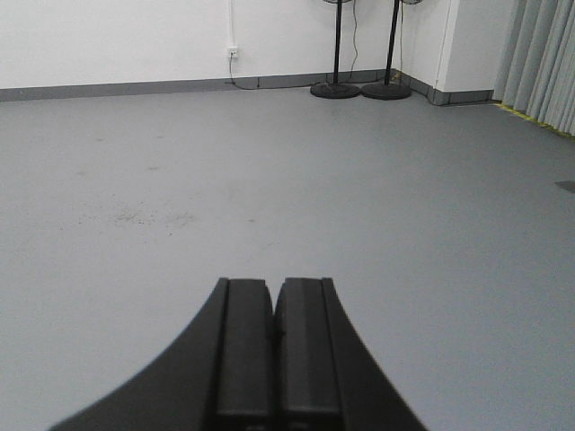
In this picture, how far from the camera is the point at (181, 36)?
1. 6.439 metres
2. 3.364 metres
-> 2
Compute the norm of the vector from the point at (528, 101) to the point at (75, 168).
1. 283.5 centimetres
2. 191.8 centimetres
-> 1
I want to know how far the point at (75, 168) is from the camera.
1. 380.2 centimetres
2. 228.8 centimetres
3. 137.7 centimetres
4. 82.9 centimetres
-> 2
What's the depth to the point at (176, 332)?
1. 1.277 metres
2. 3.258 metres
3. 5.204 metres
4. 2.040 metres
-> 1
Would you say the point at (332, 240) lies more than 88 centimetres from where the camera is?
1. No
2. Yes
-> 2
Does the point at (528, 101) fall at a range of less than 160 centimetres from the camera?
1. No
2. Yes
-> 1
